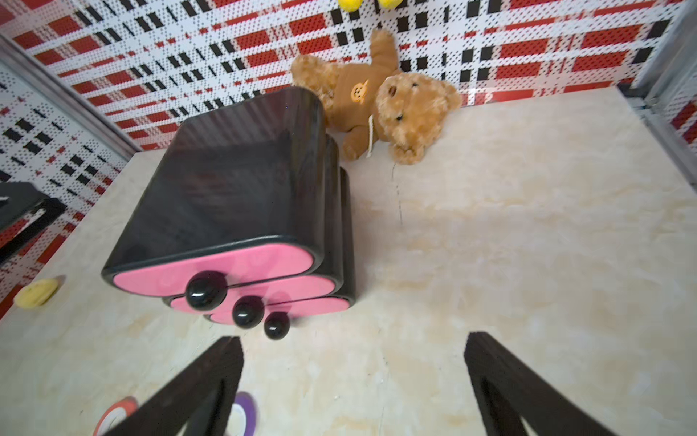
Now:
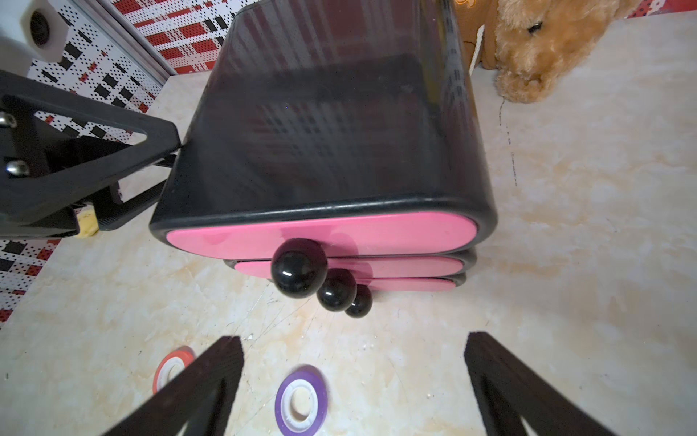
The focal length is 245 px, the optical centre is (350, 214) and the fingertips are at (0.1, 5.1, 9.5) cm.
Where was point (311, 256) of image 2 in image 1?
[213, 280]
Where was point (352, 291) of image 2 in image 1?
[261, 312]
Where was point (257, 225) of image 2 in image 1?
[178, 263]
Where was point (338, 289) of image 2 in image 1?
[248, 310]
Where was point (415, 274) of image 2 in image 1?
[307, 295]
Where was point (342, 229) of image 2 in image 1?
[229, 261]
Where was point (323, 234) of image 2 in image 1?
[220, 266]
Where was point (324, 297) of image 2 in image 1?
[237, 318]
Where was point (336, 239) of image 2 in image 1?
[229, 269]
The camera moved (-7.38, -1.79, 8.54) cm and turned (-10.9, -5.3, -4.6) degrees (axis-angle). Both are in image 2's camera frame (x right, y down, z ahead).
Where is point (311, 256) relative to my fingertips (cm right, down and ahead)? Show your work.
In image 1: (213, 280)
Lens distortion: small
Without the rotation = (213, 280) rotated by (10.9, 5.3, 4.6) degrees = (242, 221)
Parallax in x = 242 − 311 = -69 px
Pixels from centre = 242 − 350 = -108 px
Depth = (focal length × move right − pixels from centre × move ahead) / parallax = (245 × (-7.38) − (-108) × 8.54) / (-69) = (-1808.1 − (-922.32)) / (-69) = -885.78 / (-69) = 12.8 cm
Right of the camera ≈ -2.0 cm
Down from the camera ≈ 2.0 cm
Offset = (right, down, depth) − fingertips = (-2.0, 2.0, 12.8) − (0.1, 5.1, 9.5) = (-2.1, -3.1, 3.3) cm
Would the fingertips close on that exact spot? no
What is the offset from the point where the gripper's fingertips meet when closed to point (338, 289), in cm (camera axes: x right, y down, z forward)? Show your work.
In image 1: (248, 310)
Lens distortion: small
Without the rotation = (248, 310) rotated by (10.9, 5.3, 4.6) degrees = (273, 250)
Parallax in x = 273 − 338 = -65 px
Pixels from centre = 273 − 350 = -77 px
Depth = (focal length × move right − pixels from centre × move ahead) / parallax = (245 × (-7.38) − (-77) × 8.54) / (-65) = (-1808.1 − (-657.58)) / (-65) = -1150.52 / (-65) = 17.7 cm
Right of the camera ≈ -0.9 cm
Down from the camera ≈ 5.1 cm
Offset = (right, down, depth) − fingertips = (-0.9, 5.1, 17.7) − (0.1, 5.1, 9.5) = (-1.0, 0.0, 8.2) cm
Would the fingertips close on that exact spot? no
